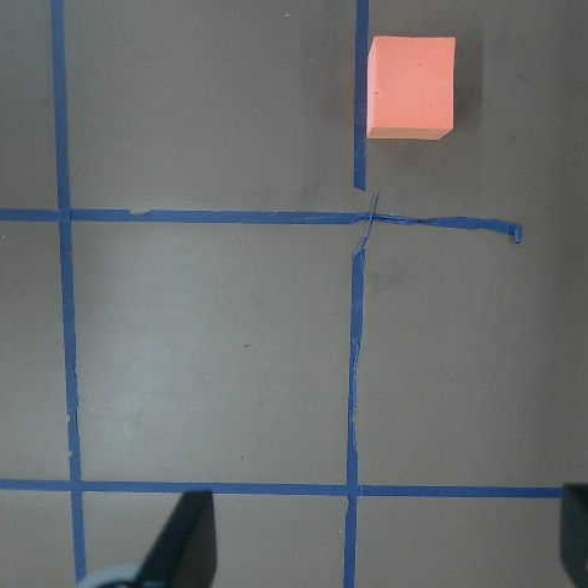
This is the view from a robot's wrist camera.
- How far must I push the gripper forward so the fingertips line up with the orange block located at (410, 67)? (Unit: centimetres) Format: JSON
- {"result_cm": 25.8}
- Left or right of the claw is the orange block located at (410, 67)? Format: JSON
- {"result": "right"}
